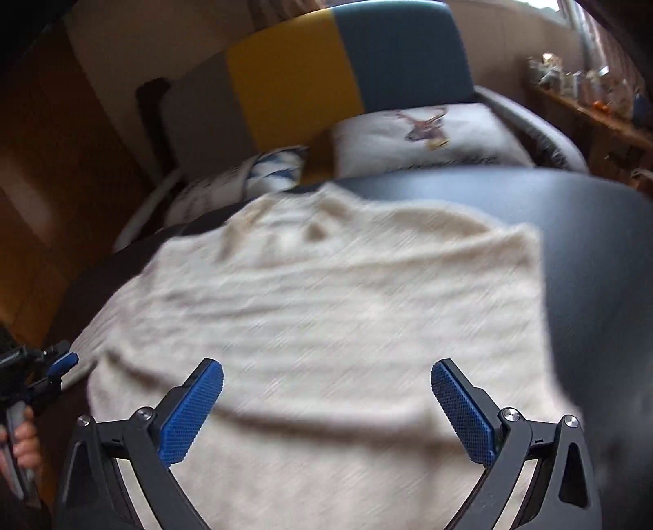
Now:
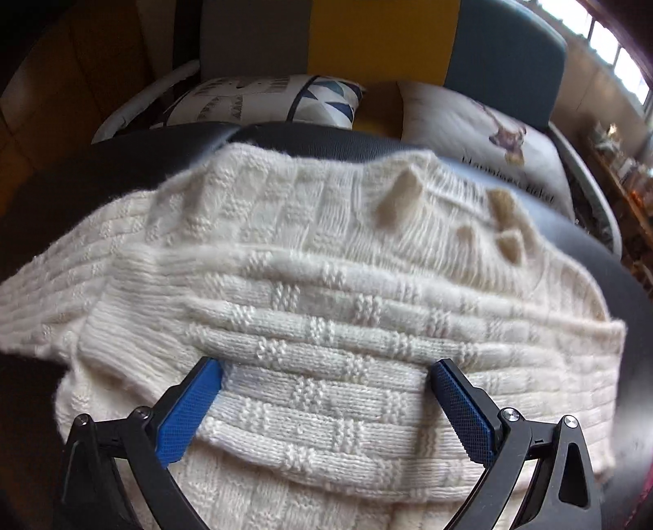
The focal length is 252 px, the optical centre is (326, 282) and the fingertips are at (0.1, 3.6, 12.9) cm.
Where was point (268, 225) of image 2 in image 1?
[178, 280]
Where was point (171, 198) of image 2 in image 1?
[143, 279]
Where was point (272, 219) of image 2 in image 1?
[179, 275]
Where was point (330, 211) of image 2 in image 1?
[205, 260]
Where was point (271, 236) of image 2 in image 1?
[177, 285]
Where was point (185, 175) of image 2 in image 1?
[151, 265]
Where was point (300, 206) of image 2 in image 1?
[192, 263]
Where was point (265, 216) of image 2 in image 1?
[177, 275]
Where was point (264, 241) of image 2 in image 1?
[174, 288]
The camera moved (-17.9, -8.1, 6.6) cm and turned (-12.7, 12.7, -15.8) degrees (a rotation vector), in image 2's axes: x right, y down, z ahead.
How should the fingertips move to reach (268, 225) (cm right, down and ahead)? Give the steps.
Same point in image 1: (178, 280)
Lens distortion: too large to triangulate
Estimated depth ≈ 14.9 cm
Right of the camera ≈ -3.6 cm
Down from the camera ≈ -3.5 cm
From the fingertips = (right, down, depth) − fingertips = (-3.6, -3.5, 14.9) − (0.1, 3.6, 12.9) = (-3.7, -7.1, 2.0) cm
Between the fingers? no
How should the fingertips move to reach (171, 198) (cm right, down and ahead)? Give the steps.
Same point in image 1: (143, 279)
Lens distortion: too large to triangulate
Estimated depth ≈ 16.0 cm
Right of the camera ≈ -12.0 cm
Down from the camera ≈ -6.5 cm
From the fingertips = (right, down, depth) − fingertips = (-12.0, -6.5, 16.0) − (0.1, 3.6, 12.9) = (-12.1, -10.1, 3.1) cm
Between the fingers? no
